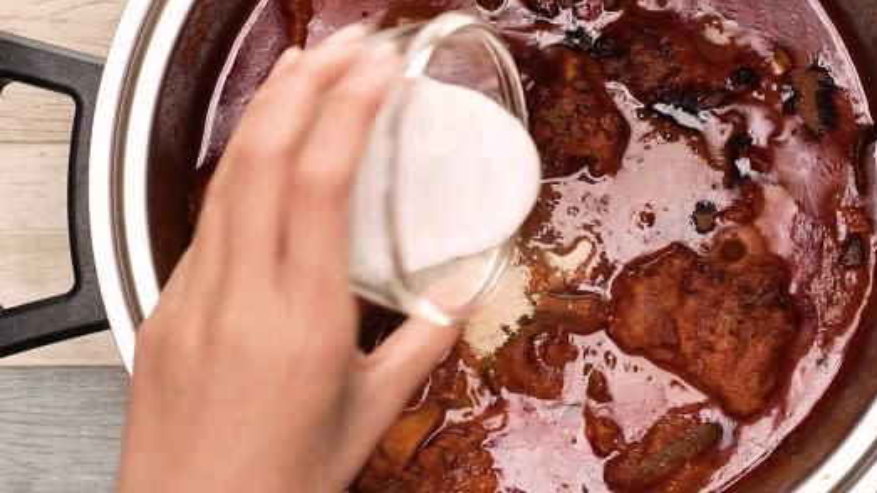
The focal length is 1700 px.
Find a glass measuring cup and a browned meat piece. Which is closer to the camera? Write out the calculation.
Glass measuring cup: pixel (384, 173), depth ≈ 38.8 cm
Browned meat piece: pixel (708, 321), depth ≈ 48.3 cm
Depths: 38.8 < 48.3
Closer to the camera: glass measuring cup
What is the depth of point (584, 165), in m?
0.49
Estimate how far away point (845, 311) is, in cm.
49.4
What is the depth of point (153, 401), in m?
0.38
